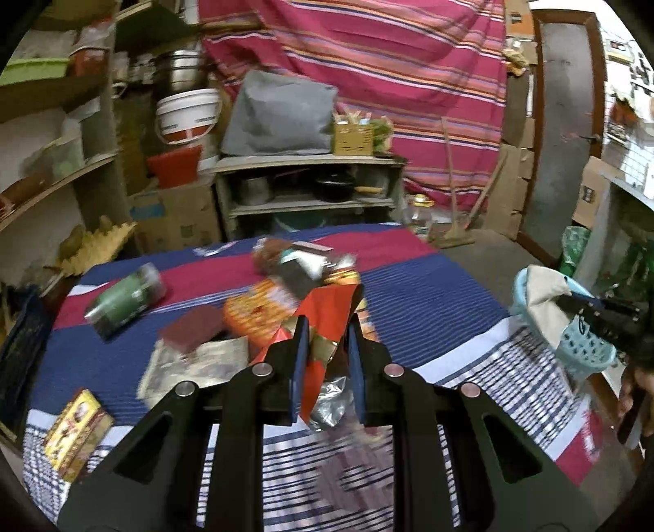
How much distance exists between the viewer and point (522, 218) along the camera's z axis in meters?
1.430

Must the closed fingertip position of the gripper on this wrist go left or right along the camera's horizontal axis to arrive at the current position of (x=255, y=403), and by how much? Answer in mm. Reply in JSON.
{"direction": "left", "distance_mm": 20}

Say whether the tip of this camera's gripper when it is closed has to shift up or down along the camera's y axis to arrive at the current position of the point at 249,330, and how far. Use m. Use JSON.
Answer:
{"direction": "down", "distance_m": 0.036}

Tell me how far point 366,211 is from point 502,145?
3.938 feet

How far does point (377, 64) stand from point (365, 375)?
1427mm

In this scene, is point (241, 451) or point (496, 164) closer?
point (241, 451)

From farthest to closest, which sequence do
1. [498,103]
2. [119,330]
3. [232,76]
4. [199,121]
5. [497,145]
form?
1. [497,145]
2. [498,103]
3. [232,76]
4. [199,121]
5. [119,330]

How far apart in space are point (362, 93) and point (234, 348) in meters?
1.304

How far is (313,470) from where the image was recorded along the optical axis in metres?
0.153

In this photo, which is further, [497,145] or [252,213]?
[497,145]

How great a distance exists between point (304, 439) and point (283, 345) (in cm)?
15.1

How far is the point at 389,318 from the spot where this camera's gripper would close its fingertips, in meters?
0.189

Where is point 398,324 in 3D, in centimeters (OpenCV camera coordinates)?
(8.6, 7.7, 29.1)

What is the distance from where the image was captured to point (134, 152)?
0.737 metres

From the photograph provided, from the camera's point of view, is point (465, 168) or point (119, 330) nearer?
point (119, 330)

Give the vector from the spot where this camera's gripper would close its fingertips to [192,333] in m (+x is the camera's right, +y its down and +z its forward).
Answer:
(-0.151, 0.047, 0.117)

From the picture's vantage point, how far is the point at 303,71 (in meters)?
0.986

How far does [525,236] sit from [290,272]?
189.2cm

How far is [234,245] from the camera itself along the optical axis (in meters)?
0.424

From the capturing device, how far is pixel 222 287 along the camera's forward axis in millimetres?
345

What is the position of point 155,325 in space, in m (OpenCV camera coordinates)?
(-0.233, 0.087, 0.278)

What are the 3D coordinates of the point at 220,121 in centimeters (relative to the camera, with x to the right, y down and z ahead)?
(-48.6, -63.7, 95.8)

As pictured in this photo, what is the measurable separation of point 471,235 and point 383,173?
3.219 feet

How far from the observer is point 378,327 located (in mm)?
289

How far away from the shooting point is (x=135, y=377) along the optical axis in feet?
0.680

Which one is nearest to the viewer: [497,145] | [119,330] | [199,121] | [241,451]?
[241,451]

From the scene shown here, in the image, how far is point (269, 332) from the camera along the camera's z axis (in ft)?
0.768
